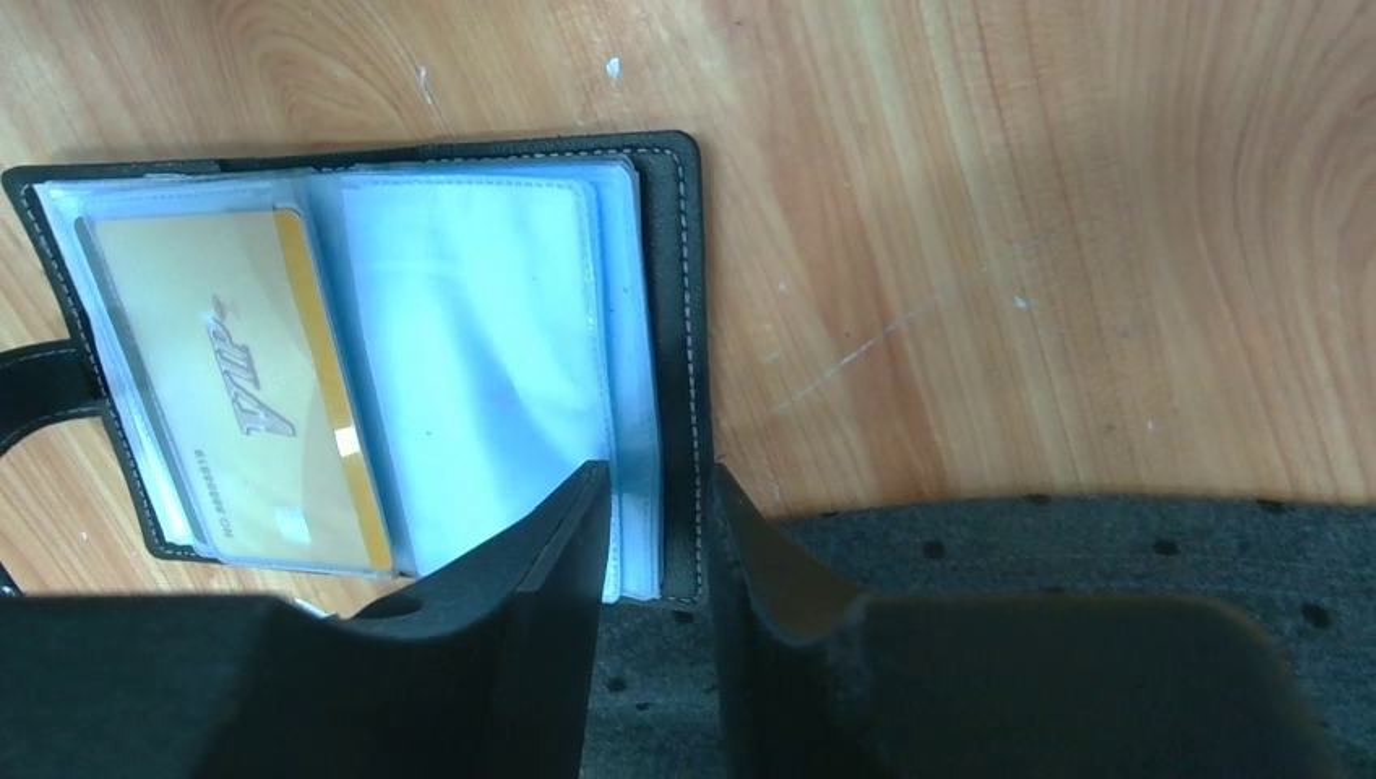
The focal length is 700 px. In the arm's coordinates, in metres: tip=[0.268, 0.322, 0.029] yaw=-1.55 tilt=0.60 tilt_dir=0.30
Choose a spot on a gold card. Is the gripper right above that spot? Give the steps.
Gold card: at (216, 307)
Going straight down, the gripper lands at: (654, 477)
Offset right in the image: about -0.097 m
Offset up in the image: about 0.034 m
Image right, in the arm's axes = (cos(yaw), sin(yaw)) = (cos(-1.55), sin(-1.55)) = (0.021, -1.000)
Image up, in the arm's axes = (-sin(yaw), cos(yaw)) = (1.000, 0.021)
Move = offset right * image right + offset up * image up = -0.097 * (0.021, -1.000) + 0.034 * (1.000, 0.021) = (0.032, 0.098) m
New position = tip + move = (0.268, 0.322) + (0.032, 0.098) = (0.300, 0.420) m
Length of the move = sqrt(0.032^2 + 0.098^2) = 0.103 m
Lined up (within 0.02 m)? 0.103 >= 0.02, so no
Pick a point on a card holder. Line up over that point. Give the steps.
Card holder: at (54, 382)
Going straight down, the gripper lands at: (654, 477)
Offset right in the image: about -0.153 m
Offset up in the image: about 0.013 m
Image right, in the arm's axes = (cos(yaw), sin(yaw)) = (cos(-1.55), sin(-1.55)) = (0.021, -1.000)
Image up, in the arm's axes = (-sin(yaw), cos(yaw)) = (1.000, 0.021)
Move = offset right * image right + offset up * image up = -0.153 * (0.021, -1.000) + 0.013 * (1.000, 0.021) = (0.010, 0.153) m
New position = tip + move = (0.268, 0.322) + (0.010, 0.153) = (0.278, 0.475) m
Length of the move = sqrt(0.010^2 + 0.153^2) = 0.153 m
Lined up before the move (within 0.02 m)? 0.153 >= 0.02, so no
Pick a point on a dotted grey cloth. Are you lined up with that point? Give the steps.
Dotted grey cloth: at (1268, 555)
Going straight down, the gripper lands at: (654, 477)
Offset right in the image: about 0.115 m
Offset up in the image: about -0.004 m
Image right, in the arm's axes = (cos(yaw), sin(yaw)) = (cos(-1.55), sin(-1.55)) = (0.021, -1.000)
Image up, in the arm's axes = (-sin(yaw), cos(yaw)) = (1.000, 0.021)
Move = offset right * image right + offset up * image up = 0.115 * (0.021, -1.000) + (-0.004) * (1.000, 0.021) = (-0.002, -0.115) m
New position = tip + move = (0.268, 0.322) + (-0.002, -0.115) = (0.266, 0.207) m
Length of the move = sqrt((-0.002)^2 + (-0.115)^2) = 0.115 m
Lined up (within 0.02 m)? 0.115 >= 0.02, so no
